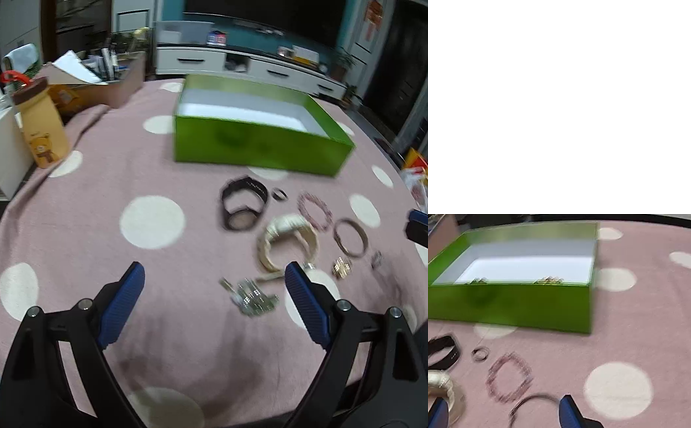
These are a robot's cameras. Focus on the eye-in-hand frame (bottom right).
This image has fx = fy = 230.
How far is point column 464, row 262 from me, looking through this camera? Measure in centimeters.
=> 44.2 cm
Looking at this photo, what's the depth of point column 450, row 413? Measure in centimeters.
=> 19.1 cm
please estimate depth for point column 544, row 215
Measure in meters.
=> 1.836 m
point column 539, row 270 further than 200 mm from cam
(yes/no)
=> yes
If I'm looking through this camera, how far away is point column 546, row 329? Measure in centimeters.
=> 29.4 cm
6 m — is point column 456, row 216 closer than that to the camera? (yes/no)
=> yes
